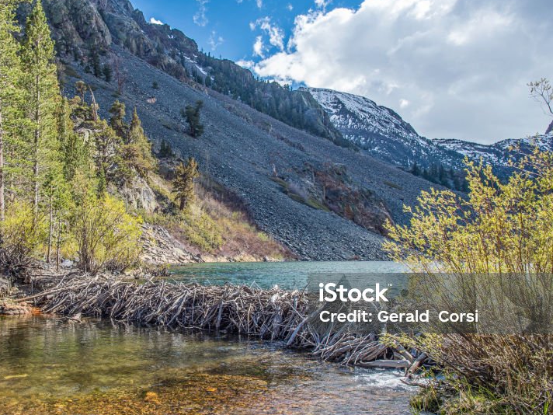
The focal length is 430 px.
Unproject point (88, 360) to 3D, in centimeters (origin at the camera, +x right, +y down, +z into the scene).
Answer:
(-384, 312, 843)

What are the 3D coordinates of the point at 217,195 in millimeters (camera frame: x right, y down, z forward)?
(-9567, -1901, 68997)

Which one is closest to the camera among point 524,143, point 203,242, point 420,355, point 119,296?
point 524,143

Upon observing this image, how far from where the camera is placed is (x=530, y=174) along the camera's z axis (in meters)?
5.11

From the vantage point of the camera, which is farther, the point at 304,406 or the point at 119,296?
the point at 119,296

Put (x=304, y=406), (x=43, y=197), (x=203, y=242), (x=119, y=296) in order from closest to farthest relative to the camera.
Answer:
1. (x=304, y=406)
2. (x=119, y=296)
3. (x=43, y=197)
4. (x=203, y=242)

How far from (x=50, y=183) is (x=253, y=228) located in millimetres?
42897

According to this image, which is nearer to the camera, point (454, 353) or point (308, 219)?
point (454, 353)

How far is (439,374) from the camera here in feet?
26.7

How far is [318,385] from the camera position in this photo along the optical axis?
7454mm

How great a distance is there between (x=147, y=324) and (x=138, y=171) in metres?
43.8

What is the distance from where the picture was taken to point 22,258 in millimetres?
17029

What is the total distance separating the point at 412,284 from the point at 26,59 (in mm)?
30028

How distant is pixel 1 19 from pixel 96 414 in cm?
2085

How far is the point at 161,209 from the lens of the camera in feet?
179

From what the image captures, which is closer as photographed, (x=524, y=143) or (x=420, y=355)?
(x=524, y=143)

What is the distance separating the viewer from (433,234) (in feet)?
18.1

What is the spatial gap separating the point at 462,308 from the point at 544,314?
818mm

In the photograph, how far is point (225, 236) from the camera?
5903cm

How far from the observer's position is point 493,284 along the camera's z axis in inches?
204

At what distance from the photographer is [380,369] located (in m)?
8.66

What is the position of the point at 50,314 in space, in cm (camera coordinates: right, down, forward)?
(-792, 375, 1436)

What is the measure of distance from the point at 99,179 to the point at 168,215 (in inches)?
613
